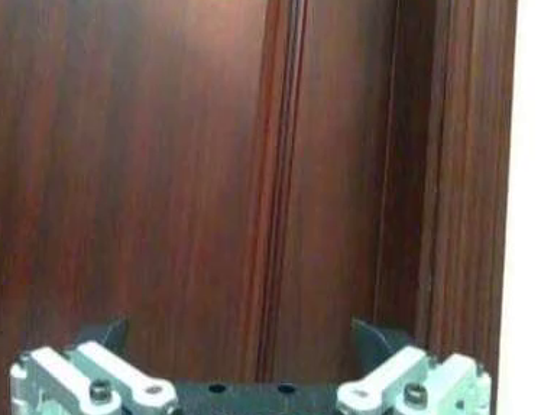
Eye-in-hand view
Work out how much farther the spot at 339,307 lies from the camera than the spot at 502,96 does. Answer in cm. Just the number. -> 7.4
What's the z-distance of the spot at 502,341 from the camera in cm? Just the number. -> 50.2
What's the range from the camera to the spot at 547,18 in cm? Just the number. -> 52.3
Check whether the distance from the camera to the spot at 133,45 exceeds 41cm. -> yes
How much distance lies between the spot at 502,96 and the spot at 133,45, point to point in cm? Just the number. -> 39.2
